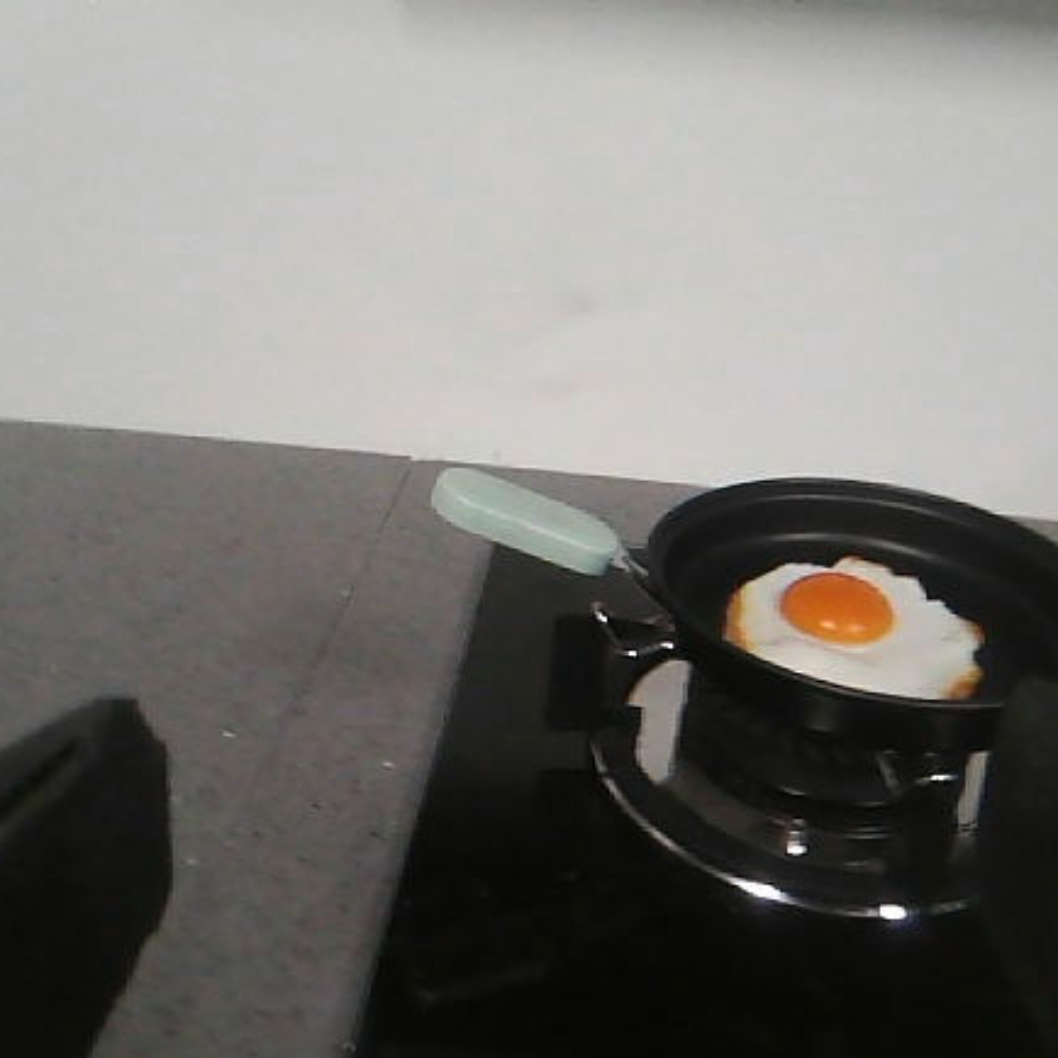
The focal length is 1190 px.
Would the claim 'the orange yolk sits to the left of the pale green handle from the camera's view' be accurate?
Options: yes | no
no
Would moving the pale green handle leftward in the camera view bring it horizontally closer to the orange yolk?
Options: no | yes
no
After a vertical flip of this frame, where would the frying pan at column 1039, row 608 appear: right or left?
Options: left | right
right
